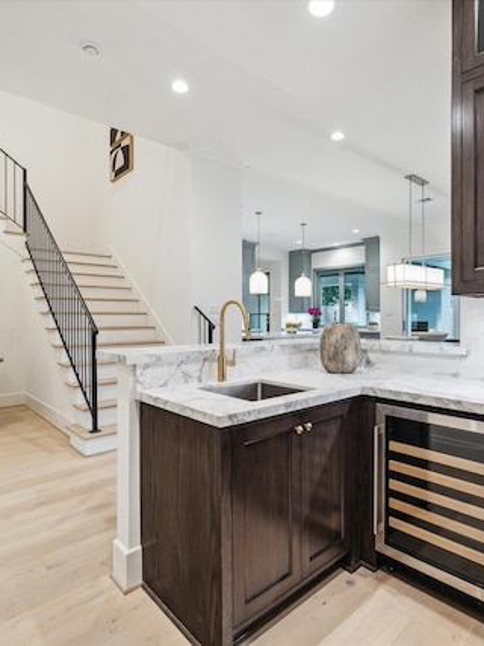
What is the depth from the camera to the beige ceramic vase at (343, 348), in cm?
242.4
